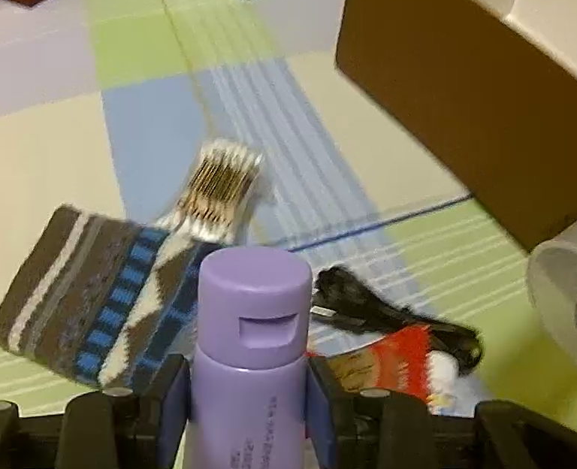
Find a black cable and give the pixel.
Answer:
(385, 316)

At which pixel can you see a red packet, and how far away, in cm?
[400, 364], 24.1 cm

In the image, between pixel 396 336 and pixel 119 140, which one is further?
pixel 119 140

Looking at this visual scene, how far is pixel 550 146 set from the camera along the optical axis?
0.287 metres

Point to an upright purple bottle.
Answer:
(253, 357)

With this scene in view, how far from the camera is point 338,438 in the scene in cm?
10.0

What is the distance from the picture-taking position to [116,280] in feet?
0.868

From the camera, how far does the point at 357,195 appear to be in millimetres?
349

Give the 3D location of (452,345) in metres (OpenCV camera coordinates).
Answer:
(0.084, 0.056, 0.272)

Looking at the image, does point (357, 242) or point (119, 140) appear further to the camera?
point (119, 140)

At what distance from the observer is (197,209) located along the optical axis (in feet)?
0.986

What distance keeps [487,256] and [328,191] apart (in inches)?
4.26

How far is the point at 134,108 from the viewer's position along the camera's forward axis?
0.377m

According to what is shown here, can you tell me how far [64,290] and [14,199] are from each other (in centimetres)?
9.4

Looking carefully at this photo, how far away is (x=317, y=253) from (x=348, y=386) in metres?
0.100

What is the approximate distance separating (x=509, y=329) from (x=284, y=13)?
33.4 centimetres

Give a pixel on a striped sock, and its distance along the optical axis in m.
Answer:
[107,297], 0.260 m

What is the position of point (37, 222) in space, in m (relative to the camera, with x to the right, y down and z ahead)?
(-0.148, -0.007, 0.308)

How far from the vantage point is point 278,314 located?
12.3 centimetres

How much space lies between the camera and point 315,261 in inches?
12.43

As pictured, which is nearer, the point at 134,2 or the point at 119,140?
the point at 119,140
